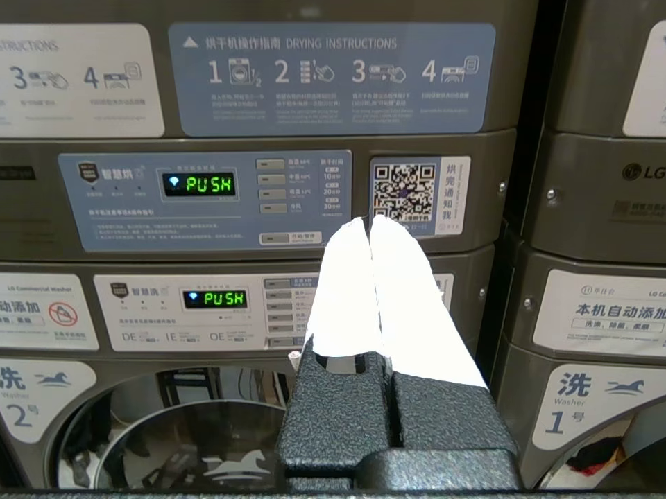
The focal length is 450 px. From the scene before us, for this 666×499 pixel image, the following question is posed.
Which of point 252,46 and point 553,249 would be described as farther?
point 553,249

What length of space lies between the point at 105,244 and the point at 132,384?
0.667ft

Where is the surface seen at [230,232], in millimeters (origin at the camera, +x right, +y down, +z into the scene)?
(-105, -17, 463)

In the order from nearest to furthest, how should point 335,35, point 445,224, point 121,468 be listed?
point 335,35 < point 445,224 < point 121,468

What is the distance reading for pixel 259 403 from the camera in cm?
59.5

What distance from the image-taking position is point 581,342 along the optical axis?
1.725 ft

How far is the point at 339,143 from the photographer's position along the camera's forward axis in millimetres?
428

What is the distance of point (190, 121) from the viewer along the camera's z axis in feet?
1.36

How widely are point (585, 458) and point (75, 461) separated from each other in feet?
2.35

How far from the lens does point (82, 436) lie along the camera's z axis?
0.62 metres

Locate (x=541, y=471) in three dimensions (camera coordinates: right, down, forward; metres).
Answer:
(0.294, 0.313, 0.631)

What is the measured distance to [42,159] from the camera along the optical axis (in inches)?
16.81

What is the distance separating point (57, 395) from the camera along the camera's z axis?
571 millimetres

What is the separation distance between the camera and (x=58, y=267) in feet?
1.59

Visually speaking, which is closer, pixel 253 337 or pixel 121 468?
pixel 253 337

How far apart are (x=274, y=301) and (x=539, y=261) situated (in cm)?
30.0

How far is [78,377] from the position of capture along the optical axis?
0.56 meters

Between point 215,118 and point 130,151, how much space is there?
0.09 m

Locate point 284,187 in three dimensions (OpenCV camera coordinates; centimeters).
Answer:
(-4.8, -6.1, 44.5)

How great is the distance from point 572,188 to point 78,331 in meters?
0.57

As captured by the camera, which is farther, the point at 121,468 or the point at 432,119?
the point at 121,468

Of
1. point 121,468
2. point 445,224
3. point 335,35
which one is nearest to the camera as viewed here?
point 335,35

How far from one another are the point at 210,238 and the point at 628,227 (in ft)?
1.40
